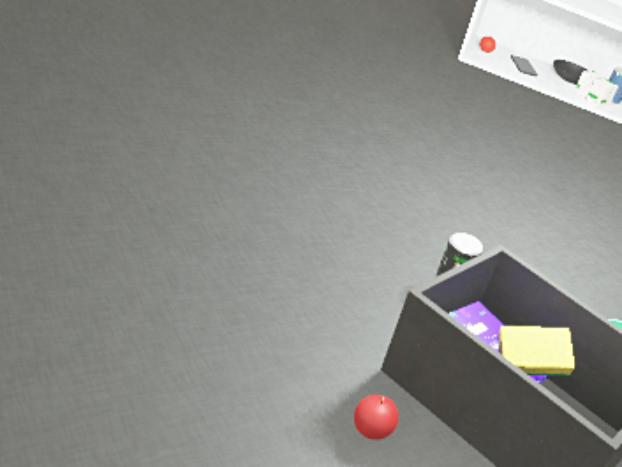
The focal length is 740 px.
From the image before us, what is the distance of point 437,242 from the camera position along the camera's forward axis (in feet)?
5.125

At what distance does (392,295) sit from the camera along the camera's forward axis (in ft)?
4.512

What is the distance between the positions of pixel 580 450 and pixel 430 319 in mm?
289

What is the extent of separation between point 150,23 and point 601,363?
1.543m

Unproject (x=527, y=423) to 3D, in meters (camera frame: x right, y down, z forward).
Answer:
(0.307, 0.272, 1.004)

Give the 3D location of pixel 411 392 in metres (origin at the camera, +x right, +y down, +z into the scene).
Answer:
(0.159, 0.254, 1.162)

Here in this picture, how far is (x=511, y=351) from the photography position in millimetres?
1098

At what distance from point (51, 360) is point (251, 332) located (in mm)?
284

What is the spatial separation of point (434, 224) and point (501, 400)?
64.5cm

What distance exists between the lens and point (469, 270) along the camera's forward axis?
120.2 centimetres

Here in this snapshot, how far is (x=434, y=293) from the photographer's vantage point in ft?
3.773

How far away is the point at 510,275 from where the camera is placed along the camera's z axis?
1262 millimetres

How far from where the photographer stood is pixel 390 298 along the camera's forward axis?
1365 mm

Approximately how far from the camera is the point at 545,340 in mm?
1107
